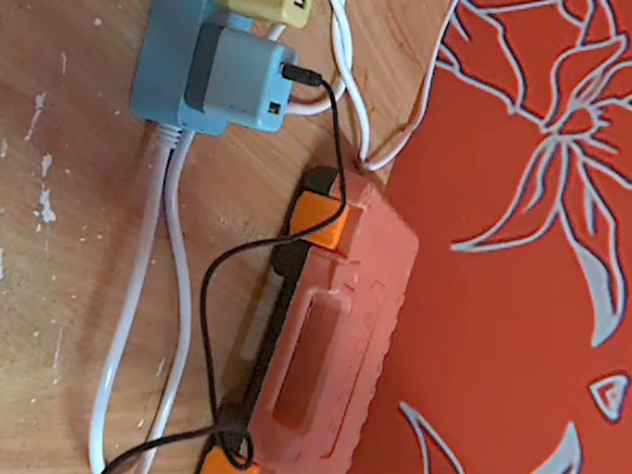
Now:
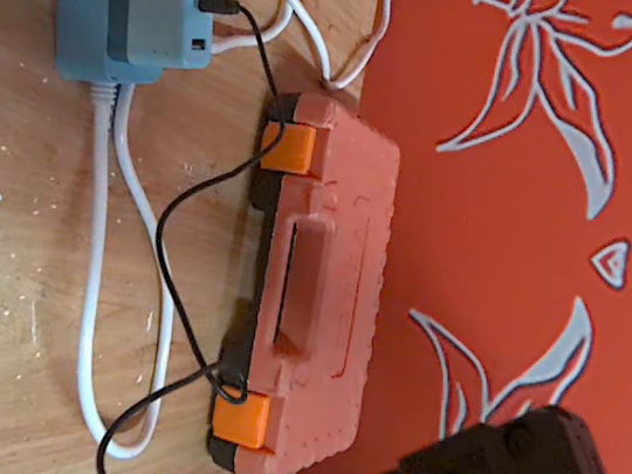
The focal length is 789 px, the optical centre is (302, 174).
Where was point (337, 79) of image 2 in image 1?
[371, 160]
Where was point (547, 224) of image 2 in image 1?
[550, 342]
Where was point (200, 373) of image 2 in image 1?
[204, 430]
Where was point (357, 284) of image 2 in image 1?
[359, 368]
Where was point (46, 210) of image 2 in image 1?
[92, 239]
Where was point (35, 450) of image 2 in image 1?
out of view
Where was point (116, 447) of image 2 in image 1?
out of view
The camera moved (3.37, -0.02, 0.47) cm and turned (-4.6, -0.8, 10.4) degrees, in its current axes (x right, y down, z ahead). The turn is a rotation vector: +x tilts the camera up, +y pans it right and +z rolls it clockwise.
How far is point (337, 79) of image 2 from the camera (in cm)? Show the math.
Same point in image 1: (371, 160)
Lens distortion: small
Without the rotation = (371, 160) rotated by (4.6, 0.8, -10.4) degrees = (373, 83)
Disparity in x = 373 - 337 = 36 px
Pixels from centre = 373 - 302 = 71 px
Depth = (focal length × move right - pixels from centre × move ahead) / disparity = (789 × 3.37 - 71 × 0.47) / 36 = (2658.93 - 33.37) / 36 = 2625.56 / 36 = 72.9 cm
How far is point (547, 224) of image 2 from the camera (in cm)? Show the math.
Same point in image 1: (550, 342)
Lens distortion: small, but non-square pixels can throw off triangulation
Estimated depth ≈ 78.7 cm
